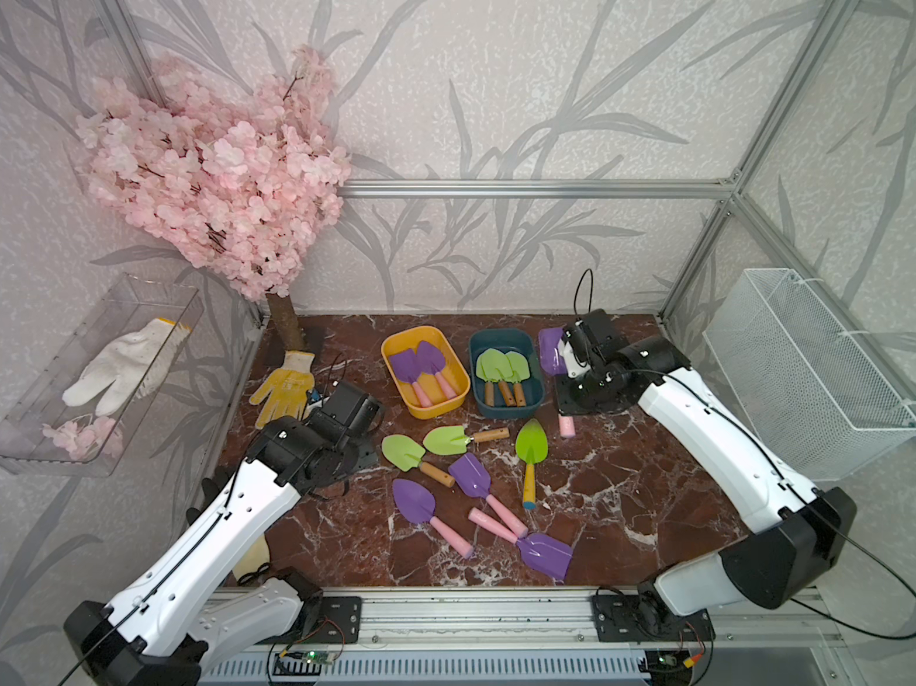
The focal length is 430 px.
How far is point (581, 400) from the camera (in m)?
0.668
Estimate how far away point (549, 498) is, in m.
0.897
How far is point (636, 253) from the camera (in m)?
1.128
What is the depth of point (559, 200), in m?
1.020
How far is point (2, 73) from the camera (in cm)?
55.6
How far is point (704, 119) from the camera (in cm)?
87.5
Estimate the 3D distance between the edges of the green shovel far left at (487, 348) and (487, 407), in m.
0.177
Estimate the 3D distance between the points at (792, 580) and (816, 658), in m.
0.505
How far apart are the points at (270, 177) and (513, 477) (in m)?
0.746
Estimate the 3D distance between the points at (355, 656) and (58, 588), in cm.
45.8
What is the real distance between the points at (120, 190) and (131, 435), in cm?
38.8
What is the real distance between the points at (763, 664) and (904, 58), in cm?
96.6
